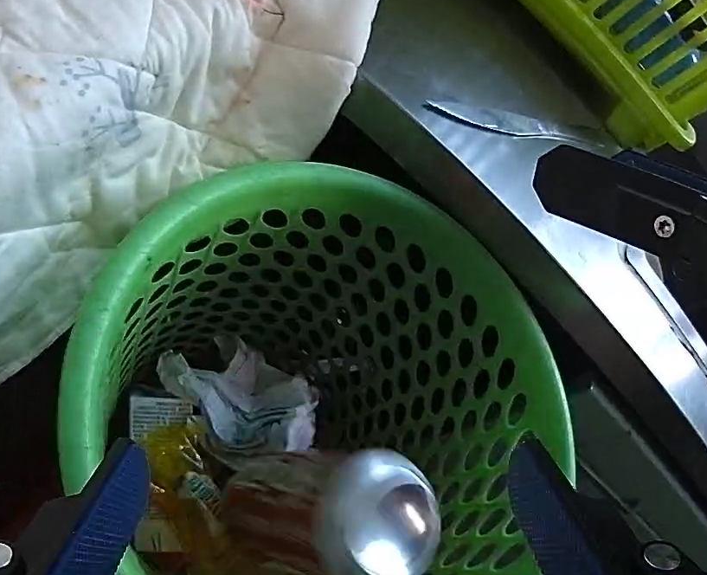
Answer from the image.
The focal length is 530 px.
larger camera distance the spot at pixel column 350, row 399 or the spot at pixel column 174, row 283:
the spot at pixel column 350, row 399
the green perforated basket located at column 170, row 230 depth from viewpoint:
20.6 centimeters
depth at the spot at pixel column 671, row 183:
11.0 centimeters
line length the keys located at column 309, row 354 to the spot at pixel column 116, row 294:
no keys in view
